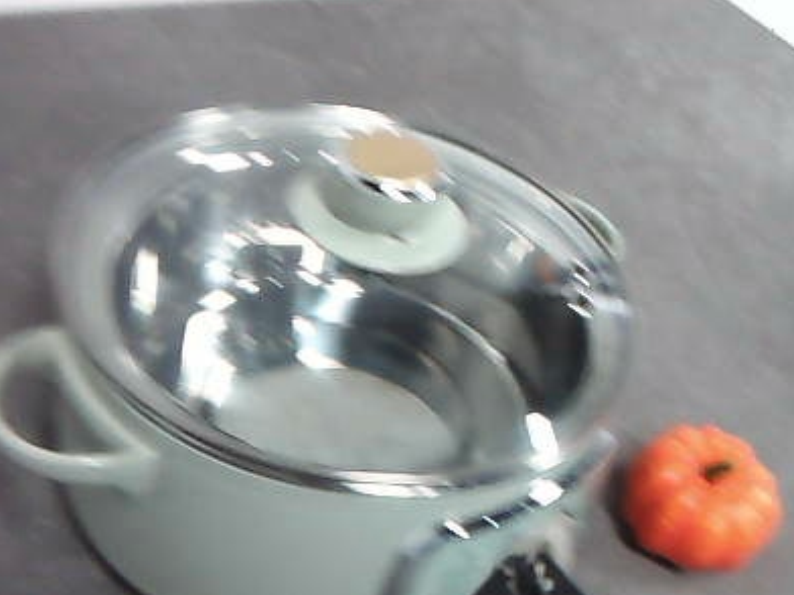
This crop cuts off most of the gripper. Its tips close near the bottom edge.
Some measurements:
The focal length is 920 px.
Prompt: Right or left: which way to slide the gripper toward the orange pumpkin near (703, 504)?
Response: right

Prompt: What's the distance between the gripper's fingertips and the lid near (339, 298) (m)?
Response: 0.395 m

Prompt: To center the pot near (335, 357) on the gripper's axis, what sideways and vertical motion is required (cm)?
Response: left: 11.0 cm and down: 9.0 cm

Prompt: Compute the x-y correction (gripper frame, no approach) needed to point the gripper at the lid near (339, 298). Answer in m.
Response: left: 0.103 m and down: 0.053 m

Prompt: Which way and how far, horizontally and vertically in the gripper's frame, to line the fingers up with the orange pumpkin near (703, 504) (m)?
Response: right: 0.092 m and down: 0.147 m

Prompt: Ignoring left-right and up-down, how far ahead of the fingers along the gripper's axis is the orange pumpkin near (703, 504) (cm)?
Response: 31.4 cm

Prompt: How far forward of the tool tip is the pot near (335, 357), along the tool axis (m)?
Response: 0.387 m

